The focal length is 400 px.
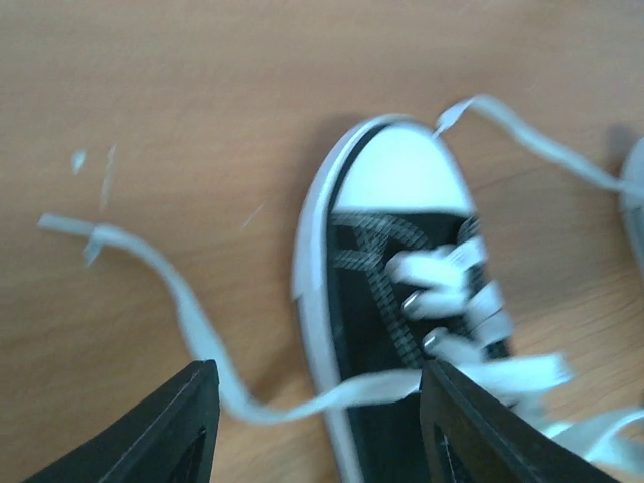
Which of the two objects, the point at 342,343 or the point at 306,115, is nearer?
the point at 342,343

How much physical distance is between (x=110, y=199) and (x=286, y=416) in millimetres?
113

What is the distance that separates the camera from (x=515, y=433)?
0.212 feet

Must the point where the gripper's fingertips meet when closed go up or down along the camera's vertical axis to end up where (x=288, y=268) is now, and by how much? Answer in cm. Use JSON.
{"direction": "up", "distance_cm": 2.3}

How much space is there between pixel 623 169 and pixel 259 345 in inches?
13.01

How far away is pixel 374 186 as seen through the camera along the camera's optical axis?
0.167 m

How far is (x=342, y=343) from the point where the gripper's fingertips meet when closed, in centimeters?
5.5

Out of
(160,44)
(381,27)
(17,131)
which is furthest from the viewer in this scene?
(381,27)

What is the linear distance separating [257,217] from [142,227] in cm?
4.9

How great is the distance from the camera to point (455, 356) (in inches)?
5.82

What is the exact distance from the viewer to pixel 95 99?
17.2 cm

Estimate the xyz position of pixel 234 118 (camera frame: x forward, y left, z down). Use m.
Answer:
(0.196, 0.042, -0.063)

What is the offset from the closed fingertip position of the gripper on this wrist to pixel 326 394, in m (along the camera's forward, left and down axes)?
(0.052, -0.002, 0.022)

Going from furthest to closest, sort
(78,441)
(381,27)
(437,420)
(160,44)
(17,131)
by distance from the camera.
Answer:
(381,27) → (160,44) → (17,131) → (78,441) → (437,420)

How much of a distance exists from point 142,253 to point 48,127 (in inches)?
2.57

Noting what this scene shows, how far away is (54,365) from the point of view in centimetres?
13.5

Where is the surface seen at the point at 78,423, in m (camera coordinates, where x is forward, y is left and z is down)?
(0.132, 0.081, 0.061)

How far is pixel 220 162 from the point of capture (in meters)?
0.185

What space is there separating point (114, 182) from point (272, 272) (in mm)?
76

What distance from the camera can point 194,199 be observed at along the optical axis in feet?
0.571

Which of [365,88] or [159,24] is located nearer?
[159,24]

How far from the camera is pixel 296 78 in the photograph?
220 millimetres

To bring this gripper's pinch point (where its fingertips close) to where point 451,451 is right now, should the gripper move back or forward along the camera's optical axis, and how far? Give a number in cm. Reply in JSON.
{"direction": "back", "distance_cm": 1.7}

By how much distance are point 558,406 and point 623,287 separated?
11.6cm

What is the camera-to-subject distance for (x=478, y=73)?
0.953ft

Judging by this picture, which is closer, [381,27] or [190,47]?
[190,47]

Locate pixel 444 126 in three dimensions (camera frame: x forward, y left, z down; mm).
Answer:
(253, -81, -75)
